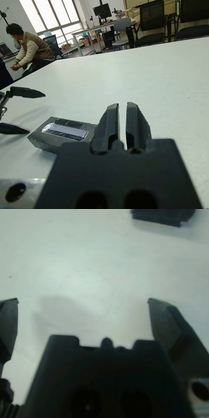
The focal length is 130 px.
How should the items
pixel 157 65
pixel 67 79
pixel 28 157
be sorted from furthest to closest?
pixel 67 79, pixel 157 65, pixel 28 157

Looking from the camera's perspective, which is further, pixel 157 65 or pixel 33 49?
pixel 33 49

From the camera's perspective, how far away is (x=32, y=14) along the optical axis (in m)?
3.624

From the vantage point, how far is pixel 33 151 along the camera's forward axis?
0.246 meters

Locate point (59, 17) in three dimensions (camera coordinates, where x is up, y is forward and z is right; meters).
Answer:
(2.632, 4.247, -1.336)

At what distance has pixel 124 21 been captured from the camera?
2249 mm

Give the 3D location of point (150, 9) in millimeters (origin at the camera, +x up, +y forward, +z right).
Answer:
(1516, 2054, 724)

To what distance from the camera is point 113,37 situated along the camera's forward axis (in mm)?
3463

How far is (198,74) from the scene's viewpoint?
27.0cm

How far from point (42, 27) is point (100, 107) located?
445.6cm

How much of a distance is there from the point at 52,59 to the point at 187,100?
2703mm

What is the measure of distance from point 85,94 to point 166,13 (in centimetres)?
255.9

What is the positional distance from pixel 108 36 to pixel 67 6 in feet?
6.717

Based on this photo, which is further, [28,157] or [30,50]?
[30,50]

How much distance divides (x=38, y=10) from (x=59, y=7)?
0.785m

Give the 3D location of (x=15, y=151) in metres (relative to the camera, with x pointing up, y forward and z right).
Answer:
(-0.091, 0.263, -0.169)

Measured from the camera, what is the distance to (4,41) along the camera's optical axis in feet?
9.849

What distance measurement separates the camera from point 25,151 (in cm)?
25.4

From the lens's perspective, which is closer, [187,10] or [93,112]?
[93,112]

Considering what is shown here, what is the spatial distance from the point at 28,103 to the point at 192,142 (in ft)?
1.543

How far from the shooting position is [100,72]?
1.568ft

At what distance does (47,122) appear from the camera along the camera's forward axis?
256mm

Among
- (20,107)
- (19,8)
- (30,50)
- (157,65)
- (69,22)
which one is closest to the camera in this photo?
(157,65)
